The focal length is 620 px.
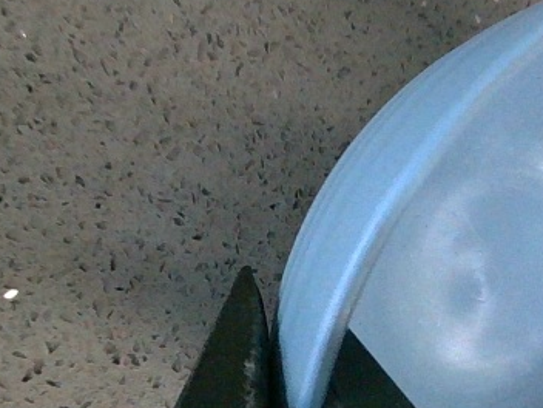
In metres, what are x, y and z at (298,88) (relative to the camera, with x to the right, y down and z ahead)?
(0.007, -0.031, 0.165)

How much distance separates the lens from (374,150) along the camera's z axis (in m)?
0.08

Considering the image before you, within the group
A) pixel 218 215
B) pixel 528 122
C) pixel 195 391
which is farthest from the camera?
pixel 218 215

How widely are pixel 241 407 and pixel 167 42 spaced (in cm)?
10.4

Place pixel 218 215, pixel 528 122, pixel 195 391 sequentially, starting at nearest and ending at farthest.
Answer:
pixel 195 391
pixel 528 122
pixel 218 215

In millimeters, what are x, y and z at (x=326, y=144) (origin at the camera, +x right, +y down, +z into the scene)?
(14, -16, 168)

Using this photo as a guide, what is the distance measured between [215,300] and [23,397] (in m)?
0.05

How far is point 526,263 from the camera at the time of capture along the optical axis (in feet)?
0.48

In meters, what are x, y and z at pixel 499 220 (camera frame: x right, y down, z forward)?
(0.050, 0.003, 0.141)

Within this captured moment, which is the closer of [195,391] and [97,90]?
[195,391]

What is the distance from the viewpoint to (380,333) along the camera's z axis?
0.440ft

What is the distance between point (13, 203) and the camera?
13.4 cm

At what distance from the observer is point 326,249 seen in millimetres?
80

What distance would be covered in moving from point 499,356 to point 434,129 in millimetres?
96

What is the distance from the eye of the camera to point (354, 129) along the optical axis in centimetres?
17.2

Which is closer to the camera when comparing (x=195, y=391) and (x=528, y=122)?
(x=195, y=391)

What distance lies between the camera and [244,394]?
7.2 centimetres

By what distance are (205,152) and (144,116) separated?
0.058 feet

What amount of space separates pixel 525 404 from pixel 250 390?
10.1 cm

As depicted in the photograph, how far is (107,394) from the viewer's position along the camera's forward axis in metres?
0.14

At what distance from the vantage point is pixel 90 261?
141mm

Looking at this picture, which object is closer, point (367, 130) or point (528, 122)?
point (367, 130)

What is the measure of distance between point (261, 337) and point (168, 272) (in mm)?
70
